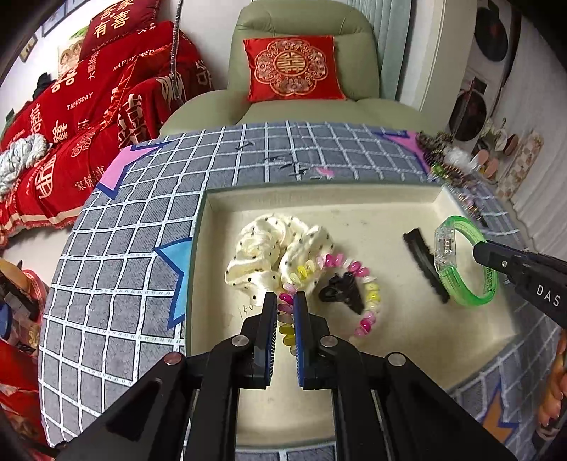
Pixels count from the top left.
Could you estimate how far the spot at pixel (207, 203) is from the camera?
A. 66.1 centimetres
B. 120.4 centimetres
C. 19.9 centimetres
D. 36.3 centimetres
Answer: C.
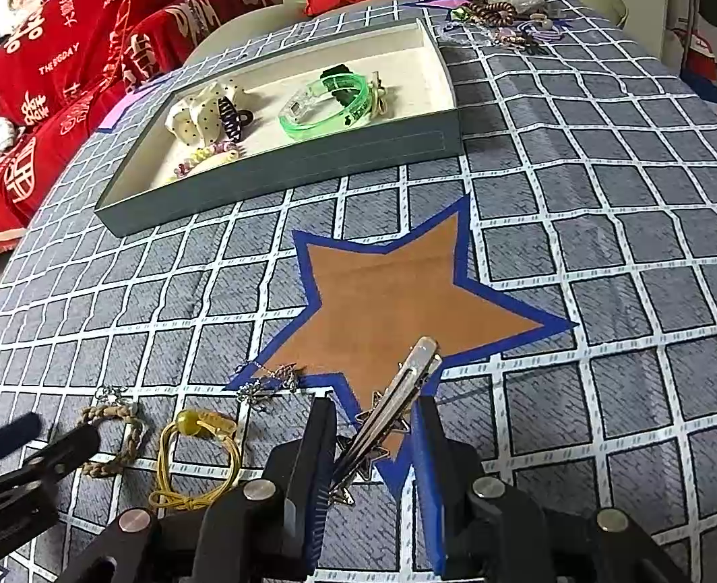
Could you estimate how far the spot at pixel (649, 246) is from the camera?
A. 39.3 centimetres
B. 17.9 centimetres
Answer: B.
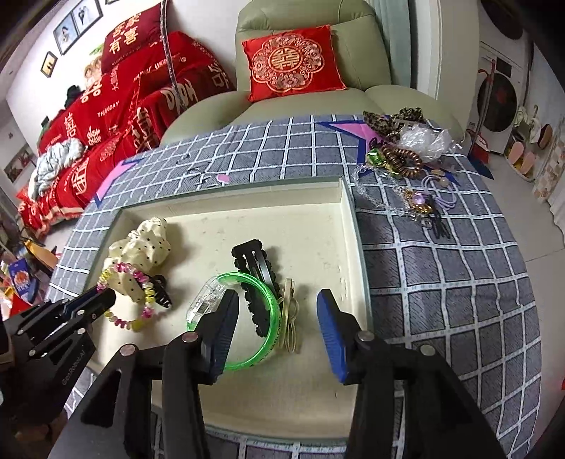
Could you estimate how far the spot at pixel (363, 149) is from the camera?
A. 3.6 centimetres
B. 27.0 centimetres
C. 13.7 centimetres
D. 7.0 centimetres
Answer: B.
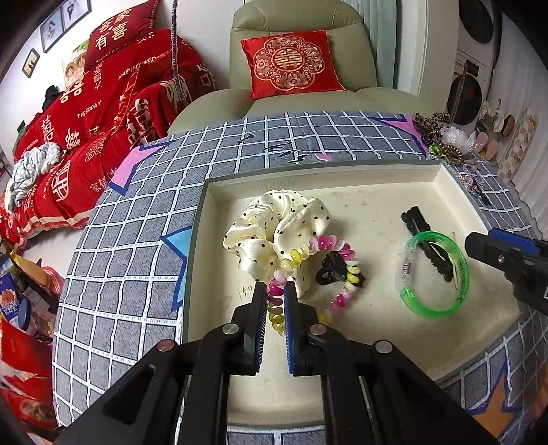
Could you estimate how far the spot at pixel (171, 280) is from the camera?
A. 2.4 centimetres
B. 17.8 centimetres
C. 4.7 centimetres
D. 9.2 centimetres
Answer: B.
